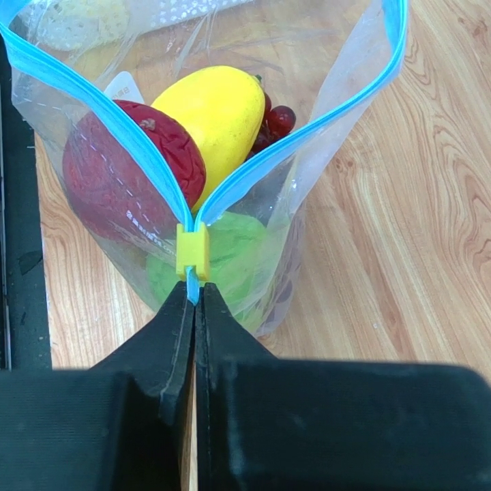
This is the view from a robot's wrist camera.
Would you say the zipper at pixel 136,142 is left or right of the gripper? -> left
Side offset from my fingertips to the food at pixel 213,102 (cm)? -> right by 1.1 centimeters
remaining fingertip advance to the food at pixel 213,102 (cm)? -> around 13.1 centimeters
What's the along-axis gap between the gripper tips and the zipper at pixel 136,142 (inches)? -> around 1.0 inches
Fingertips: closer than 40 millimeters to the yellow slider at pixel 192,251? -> yep
